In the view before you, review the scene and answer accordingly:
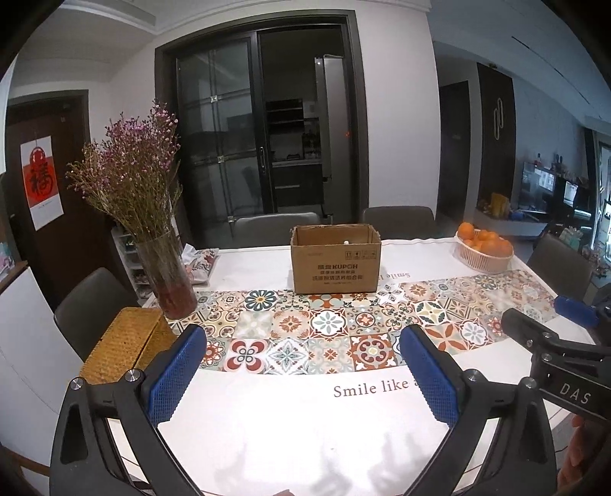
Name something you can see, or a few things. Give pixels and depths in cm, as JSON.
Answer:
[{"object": "open cardboard box", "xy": [336, 263], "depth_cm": 60.3}, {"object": "woven box", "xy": [122, 343], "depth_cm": 38.3}]

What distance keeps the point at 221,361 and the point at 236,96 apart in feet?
5.70

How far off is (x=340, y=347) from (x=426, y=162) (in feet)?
5.28

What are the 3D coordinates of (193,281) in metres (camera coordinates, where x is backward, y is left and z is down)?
(-0.726, 0.365, 0.073)

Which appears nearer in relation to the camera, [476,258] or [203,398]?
[203,398]

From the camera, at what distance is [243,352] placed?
49.2cm

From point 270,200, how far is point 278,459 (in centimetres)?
171.6

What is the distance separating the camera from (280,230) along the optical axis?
0.97 m

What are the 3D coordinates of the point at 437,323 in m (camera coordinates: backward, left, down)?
(-0.507, -0.339, 0.161)

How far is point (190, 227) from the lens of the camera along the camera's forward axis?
1937mm

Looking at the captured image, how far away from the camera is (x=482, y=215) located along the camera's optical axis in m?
2.22

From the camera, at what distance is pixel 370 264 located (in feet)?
1.95

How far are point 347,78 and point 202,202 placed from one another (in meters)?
1.56

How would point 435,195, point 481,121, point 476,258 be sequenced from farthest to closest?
point 481,121 → point 435,195 → point 476,258

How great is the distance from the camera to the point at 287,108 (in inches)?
123.23

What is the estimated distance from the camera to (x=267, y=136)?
5.129 feet

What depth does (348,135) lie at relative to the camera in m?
1.65

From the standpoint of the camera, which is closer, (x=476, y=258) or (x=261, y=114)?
(x=476, y=258)
